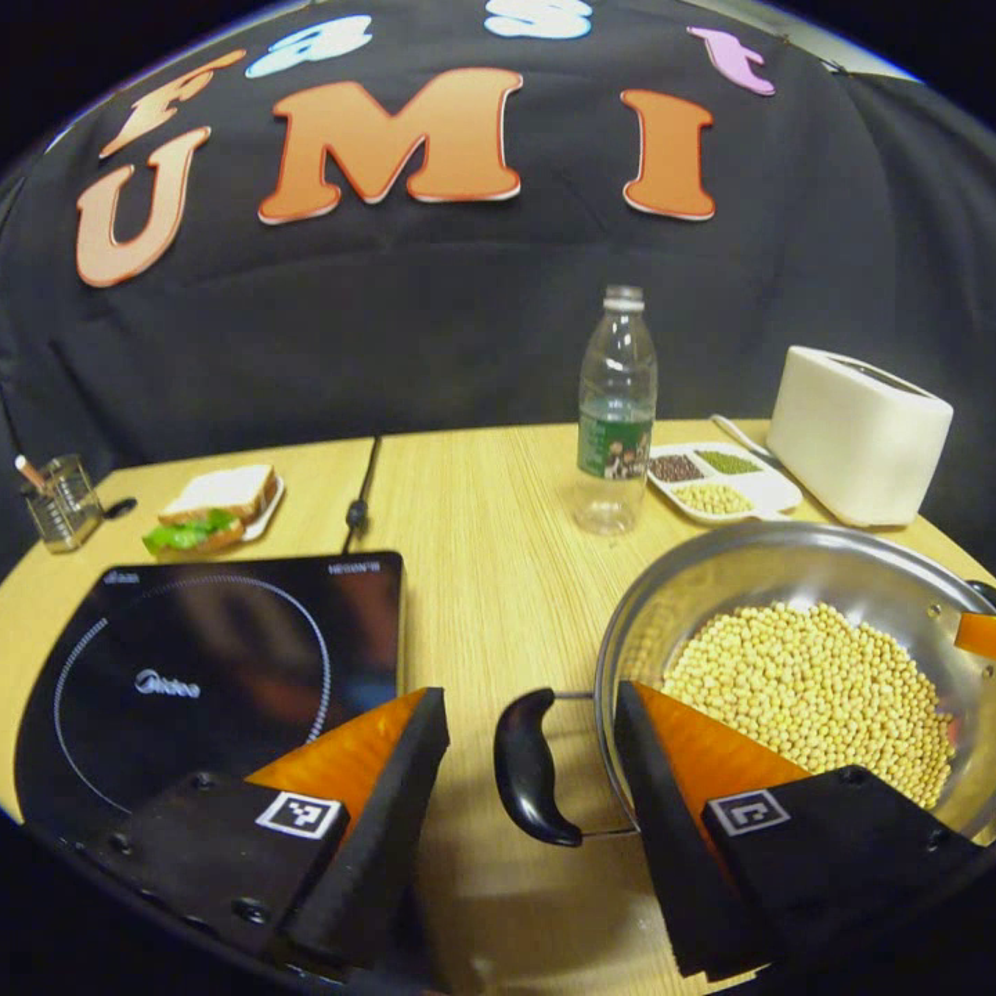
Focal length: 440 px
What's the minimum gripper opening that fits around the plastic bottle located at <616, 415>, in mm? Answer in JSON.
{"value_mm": 61}

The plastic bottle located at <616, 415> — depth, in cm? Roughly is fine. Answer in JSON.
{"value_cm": 33}

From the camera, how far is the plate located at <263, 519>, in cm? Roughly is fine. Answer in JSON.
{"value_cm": 41}

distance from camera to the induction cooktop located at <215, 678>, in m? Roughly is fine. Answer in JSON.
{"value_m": 0.19}

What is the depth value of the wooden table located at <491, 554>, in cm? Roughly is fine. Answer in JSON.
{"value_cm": 37}

